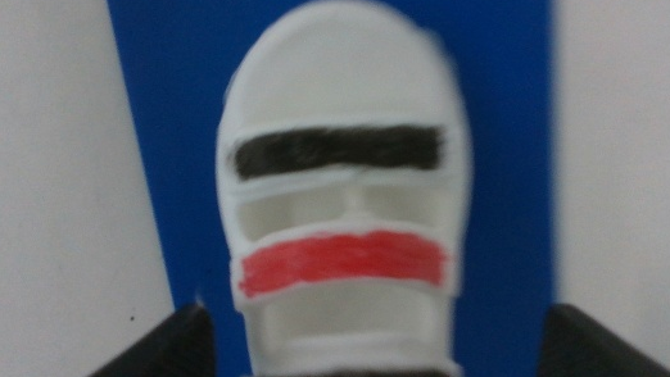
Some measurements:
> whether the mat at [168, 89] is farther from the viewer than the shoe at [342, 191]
Yes
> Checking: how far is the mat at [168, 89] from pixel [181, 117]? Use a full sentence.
The real-world distance between the mat at [168, 89] and pixel [181, 117] is approximately 0.8cm.
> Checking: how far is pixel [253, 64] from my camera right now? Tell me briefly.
The picture puts pixel [253, 64] at a depth of 12.6cm.
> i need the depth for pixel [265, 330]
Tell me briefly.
Pixel [265, 330] has a depth from the camera of 11.6cm.
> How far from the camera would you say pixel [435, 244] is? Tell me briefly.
Pixel [435, 244] is at a depth of 12.0cm.
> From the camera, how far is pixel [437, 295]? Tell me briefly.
Pixel [437, 295] lies at roughly 12.1cm from the camera.
